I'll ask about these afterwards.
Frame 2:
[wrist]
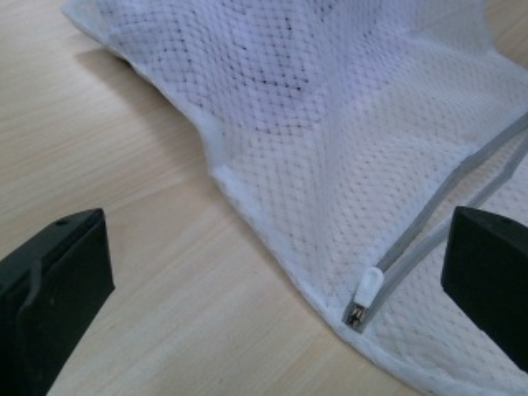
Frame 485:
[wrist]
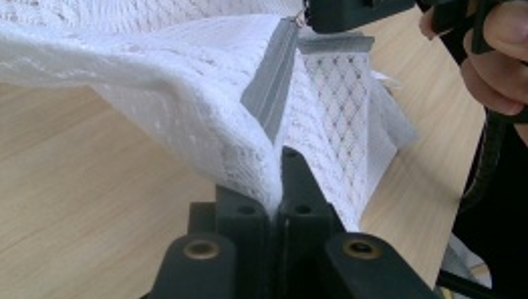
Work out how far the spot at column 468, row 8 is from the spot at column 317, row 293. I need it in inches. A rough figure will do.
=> Around 7 in
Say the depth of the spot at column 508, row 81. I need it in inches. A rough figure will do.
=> Around 8 in
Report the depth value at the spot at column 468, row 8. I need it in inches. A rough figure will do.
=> Around 8 in
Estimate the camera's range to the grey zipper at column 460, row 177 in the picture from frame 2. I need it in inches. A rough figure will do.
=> Around 9 in
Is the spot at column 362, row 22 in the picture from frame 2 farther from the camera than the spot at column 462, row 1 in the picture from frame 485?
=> Yes
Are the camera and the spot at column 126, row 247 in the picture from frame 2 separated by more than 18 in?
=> No
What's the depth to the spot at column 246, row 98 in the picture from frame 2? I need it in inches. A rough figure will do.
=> Around 9 in
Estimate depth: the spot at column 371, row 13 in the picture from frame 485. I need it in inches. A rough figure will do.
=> Around 6 in
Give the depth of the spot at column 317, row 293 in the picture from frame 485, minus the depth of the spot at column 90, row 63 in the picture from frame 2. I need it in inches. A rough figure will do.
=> -7 in
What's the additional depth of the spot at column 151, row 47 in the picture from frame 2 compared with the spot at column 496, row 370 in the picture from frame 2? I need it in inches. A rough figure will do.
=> Around 2 in
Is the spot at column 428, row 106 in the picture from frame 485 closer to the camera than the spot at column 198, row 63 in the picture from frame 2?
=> No
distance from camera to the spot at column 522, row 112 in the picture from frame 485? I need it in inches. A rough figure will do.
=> Around 9 in
